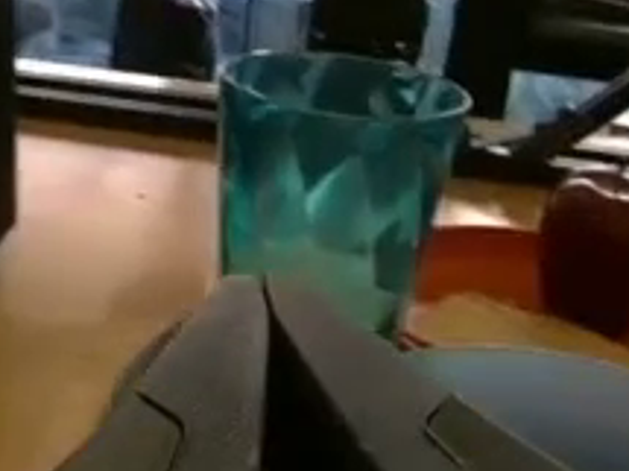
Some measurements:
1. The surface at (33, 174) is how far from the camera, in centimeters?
64.5 centimeters or so.
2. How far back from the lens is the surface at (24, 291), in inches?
19.4 inches, roughly.
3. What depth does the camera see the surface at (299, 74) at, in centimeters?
The camera is 37.8 centimeters from the surface at (299, 74).
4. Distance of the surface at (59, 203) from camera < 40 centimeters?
no
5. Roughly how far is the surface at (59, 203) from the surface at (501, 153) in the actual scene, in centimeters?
My estimate is 34.5 centimeters.
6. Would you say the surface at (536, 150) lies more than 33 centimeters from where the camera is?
yes
